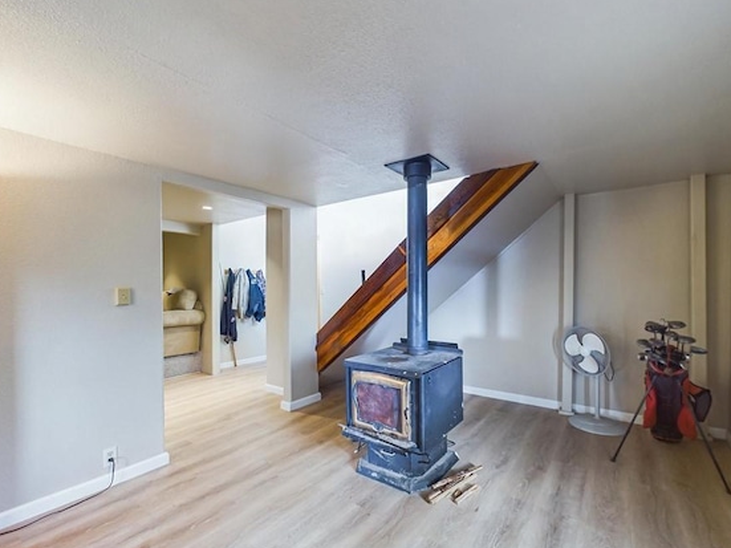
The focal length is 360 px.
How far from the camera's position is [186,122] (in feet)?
6.15

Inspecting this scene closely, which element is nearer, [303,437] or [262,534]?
[262,534]

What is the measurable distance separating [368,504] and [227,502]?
2.70ft

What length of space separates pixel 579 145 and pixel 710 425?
8.44ft

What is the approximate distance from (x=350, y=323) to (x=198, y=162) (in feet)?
6.50

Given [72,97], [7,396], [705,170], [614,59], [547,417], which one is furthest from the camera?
[547,417]

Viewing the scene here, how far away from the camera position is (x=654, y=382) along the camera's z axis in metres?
2.70

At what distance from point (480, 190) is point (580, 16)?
172cm

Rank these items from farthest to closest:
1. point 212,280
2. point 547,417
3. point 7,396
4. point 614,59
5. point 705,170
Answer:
point 212,280
point 547,417
point 705,170
point 7,396
point 614,59

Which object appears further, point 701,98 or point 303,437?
point 303,437

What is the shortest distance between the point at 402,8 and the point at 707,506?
2.90 meters

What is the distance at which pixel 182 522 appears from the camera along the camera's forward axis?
1.92 m

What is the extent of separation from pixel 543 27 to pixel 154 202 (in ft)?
8.14

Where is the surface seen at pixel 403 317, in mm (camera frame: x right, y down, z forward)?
(415, 472, 3822)

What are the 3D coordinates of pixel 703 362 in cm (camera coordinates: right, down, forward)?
(273, 72, 282)

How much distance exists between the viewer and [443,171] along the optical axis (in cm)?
273

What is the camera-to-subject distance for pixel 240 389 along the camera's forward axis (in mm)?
4291

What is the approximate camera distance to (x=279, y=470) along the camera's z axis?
8.01 ft

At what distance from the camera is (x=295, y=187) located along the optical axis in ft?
10.3

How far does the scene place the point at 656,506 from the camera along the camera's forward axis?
1953mm

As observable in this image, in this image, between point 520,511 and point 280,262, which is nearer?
point 520,511

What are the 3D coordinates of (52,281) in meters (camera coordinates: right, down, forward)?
(-1.81, 0.05, 2.10)

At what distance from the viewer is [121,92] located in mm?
1576
